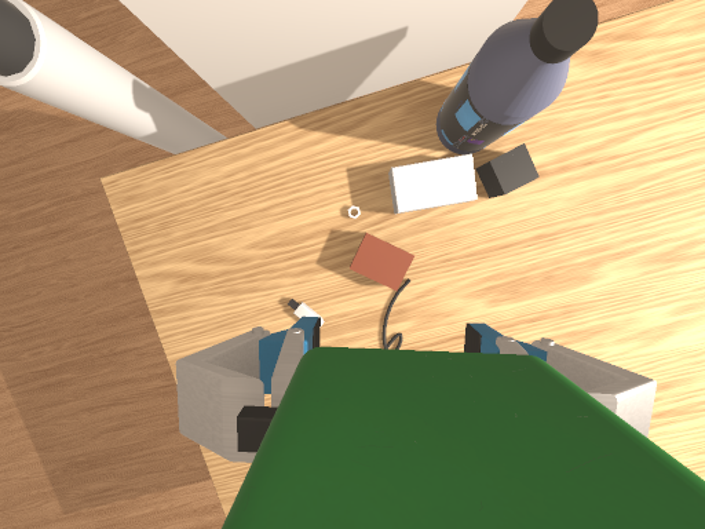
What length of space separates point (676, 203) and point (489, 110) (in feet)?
0.92

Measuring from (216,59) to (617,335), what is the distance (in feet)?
3.00

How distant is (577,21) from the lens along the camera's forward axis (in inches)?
6.37

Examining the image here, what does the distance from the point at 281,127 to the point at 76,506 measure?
202.0cm

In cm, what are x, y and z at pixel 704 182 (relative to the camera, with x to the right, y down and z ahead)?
(38.4, -9.0, 32.2)

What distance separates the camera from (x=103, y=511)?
135.8 centimetres

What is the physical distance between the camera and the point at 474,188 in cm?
29.8

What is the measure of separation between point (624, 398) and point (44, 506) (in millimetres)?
2246

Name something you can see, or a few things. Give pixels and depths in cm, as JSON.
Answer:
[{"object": "block", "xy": [382, 262], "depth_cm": 31.6}, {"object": "plug", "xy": [303, 310], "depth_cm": 34.2}, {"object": "bottle", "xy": [515, 75], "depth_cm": 19.2}]

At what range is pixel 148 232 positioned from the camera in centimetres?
34.6

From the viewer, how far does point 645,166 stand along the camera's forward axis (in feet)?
1.06

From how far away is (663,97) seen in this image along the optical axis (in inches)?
12.32

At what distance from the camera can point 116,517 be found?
1360 millimetres

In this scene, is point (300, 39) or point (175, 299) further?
point (300, 39)

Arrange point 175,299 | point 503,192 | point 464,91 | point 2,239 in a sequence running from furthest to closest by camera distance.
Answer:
point 2,239, point 175,299, point 503,192, point 464,91

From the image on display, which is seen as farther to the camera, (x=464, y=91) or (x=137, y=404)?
(x=137, y=404)

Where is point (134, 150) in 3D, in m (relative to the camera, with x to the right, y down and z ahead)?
(-0.851, -0.443, 1.151)

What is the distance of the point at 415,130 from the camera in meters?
0.32
